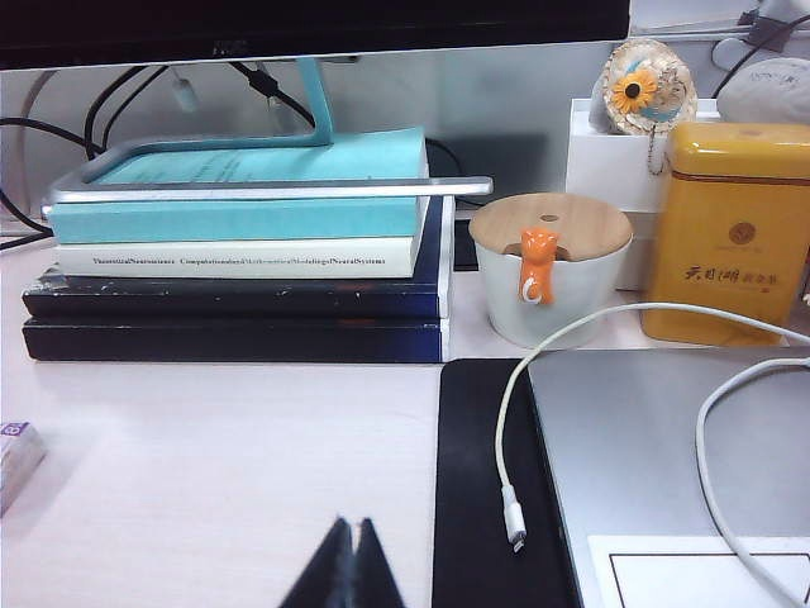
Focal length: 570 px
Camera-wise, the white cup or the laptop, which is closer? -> Of the white cup and the laptop, the shallower in depth is the laptop.
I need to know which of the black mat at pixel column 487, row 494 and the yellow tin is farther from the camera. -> Measured from the camera, the farther of the black mat and the yellow tin is the yellow tin.
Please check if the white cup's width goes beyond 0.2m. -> Nope.
